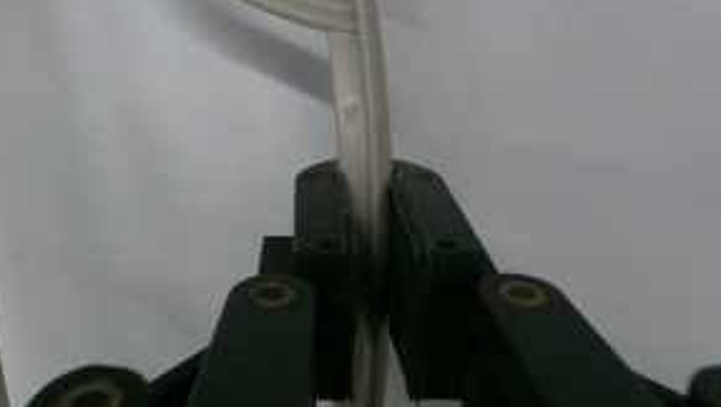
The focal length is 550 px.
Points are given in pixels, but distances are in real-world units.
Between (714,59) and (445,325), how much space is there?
0.090 meters

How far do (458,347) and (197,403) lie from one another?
0.039 m

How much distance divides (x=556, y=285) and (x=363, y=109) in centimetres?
5.8

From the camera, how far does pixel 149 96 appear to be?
0.131 meters

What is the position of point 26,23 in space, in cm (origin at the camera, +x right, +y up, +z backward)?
(-8.9, 4.8, -13.7)

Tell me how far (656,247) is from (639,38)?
0.045 m

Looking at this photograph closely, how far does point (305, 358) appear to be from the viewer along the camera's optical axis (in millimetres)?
60

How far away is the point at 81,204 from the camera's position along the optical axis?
13.1cm

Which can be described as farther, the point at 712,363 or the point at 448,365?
the point at 712,363

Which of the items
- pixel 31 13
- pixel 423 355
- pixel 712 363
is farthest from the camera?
pixel 31 13

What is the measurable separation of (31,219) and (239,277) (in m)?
0.057

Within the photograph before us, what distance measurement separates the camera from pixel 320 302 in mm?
77

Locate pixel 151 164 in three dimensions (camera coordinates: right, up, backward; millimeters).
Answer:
(-51, 10, -130)

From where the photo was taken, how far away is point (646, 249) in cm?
11.7

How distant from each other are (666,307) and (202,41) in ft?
0.390

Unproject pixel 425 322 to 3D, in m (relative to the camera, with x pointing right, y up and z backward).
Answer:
(0.009, -0.016, -0.077)

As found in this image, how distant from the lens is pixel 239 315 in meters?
0.066

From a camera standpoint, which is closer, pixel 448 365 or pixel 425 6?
pixel 448 365

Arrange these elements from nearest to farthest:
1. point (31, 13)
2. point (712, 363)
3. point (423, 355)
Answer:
1. point (423, 355)
2. point (712, 363)
3. point (31, 13)

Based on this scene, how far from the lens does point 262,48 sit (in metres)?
0.130

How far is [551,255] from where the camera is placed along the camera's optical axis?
0.391 feet

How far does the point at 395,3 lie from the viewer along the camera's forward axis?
12.8 centimetres

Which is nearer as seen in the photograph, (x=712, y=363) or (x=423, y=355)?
(x=423, y=355)
